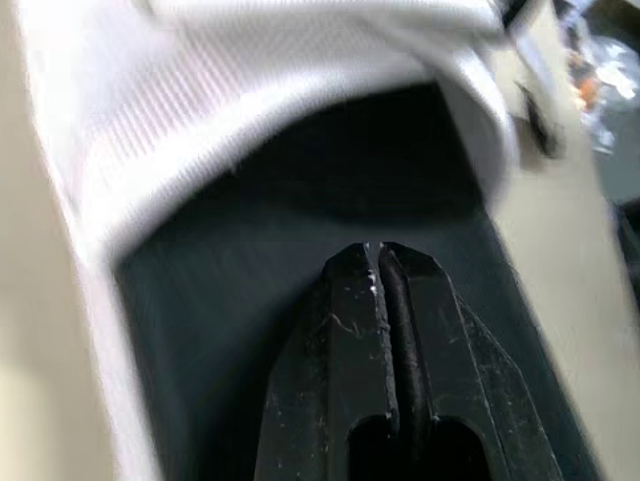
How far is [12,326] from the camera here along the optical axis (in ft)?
0.309

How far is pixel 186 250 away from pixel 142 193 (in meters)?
0.015

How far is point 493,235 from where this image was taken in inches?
5.22

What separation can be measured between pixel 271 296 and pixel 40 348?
4.2 centimetres

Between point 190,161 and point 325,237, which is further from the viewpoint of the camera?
point 325,237

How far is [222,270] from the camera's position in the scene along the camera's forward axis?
9.4 cm

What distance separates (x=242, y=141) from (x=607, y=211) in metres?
0.157

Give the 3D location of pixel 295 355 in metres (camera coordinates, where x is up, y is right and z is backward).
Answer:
(-0.015, -0.003, -0.067)

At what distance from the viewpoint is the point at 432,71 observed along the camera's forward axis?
9.6 centimetres

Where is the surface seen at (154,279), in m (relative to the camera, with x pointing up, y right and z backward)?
(-0.007, -0.028, -0.088)

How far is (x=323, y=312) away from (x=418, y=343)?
1.4cm

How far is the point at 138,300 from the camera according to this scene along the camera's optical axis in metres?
0.087

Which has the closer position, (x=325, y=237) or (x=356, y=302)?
(x=356, y=302)

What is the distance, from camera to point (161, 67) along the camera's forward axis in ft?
0.265

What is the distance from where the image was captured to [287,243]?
101 millimetres

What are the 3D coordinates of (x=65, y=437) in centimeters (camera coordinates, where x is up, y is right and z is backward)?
(-3.3, -4.2, -8.8)

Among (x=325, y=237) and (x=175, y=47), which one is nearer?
(x=175, y=47)

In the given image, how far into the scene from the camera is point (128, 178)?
0.267ft

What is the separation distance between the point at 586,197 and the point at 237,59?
15.2cm

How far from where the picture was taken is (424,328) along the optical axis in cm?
6.6

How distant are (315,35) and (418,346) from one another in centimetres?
5.1
